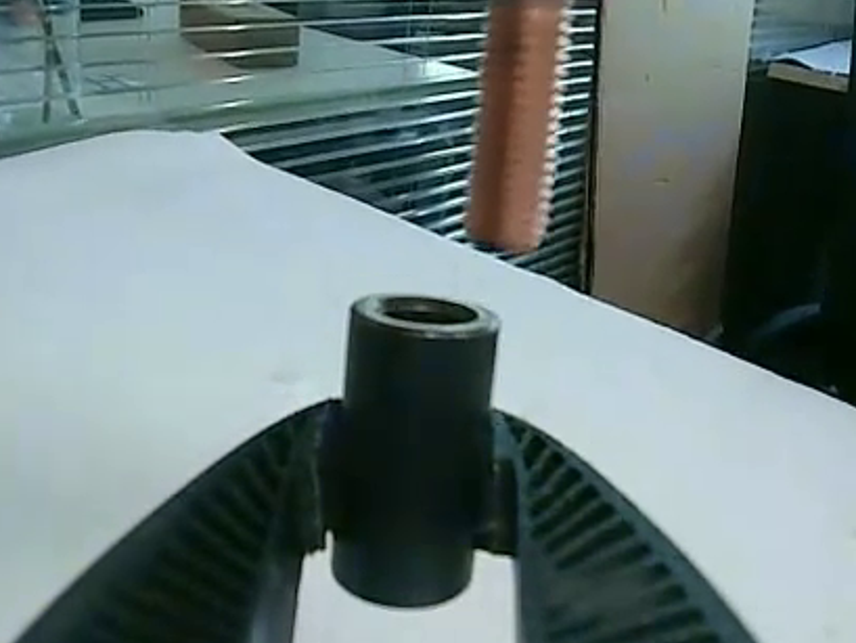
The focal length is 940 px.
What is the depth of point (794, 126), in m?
1.858
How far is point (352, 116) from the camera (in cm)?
103.4
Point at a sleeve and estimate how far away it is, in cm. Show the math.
Location: (417, 445)
Endpoints: (403, 608), (414, 296)
Span in pixels = √((414 − 403)² + (608 − 296)²) = 312 px
Real span ≈ 4.2 cm
Depth = focal length × real span ÷ span in pixels = 940 × 4.2 ÷ 312 = 12.7 cm
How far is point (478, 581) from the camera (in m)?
0.321
